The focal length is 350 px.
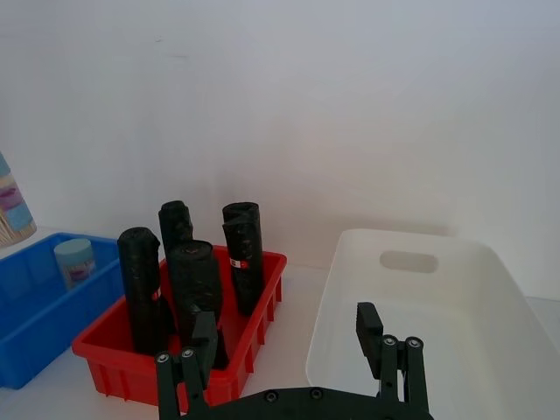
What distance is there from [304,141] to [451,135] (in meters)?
0.21

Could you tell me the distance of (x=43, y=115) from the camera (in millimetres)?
658

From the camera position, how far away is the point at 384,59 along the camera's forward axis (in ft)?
1.53

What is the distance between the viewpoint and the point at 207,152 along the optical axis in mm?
597

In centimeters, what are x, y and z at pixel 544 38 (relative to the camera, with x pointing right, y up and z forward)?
(31.5, 20.4, 40.6)

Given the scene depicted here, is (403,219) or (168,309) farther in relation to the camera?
(403,219)

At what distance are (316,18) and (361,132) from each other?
170 mm

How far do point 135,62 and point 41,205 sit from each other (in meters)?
0.41

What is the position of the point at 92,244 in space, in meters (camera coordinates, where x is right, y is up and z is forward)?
(-0.307, -0.056, 0.564)

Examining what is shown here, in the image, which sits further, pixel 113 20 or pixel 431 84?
pixel 113 20

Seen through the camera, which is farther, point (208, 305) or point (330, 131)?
point (330, 131)

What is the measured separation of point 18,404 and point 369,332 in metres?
0.41

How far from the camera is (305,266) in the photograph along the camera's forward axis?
2.047 ft

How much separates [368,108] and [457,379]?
36.0 centimetres

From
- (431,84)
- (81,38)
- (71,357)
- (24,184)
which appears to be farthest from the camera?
(24,184)

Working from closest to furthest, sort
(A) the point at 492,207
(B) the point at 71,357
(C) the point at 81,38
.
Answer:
(B) the point at 71,357
(A) the point at 492,207
(C) the point at 81,38

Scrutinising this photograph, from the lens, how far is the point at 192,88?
56.2 centimetres

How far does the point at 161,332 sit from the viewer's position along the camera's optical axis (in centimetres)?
40.5

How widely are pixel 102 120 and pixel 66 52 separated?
125 mm

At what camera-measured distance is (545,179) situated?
460mm

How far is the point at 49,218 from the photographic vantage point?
0.76 meters

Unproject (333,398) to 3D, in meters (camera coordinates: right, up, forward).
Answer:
(0.018, -0.061, 0.110)

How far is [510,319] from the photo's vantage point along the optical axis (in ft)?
1.17
